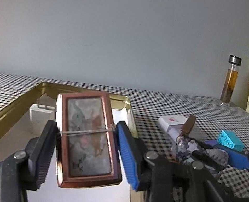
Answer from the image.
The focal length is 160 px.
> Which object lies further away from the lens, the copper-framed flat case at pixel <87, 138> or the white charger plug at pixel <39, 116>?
the white charger plug
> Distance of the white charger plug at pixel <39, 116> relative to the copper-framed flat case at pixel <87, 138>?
~14.2 cm
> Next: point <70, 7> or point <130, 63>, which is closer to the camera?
point <70, 7>
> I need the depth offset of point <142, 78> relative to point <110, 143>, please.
~47.7 cm
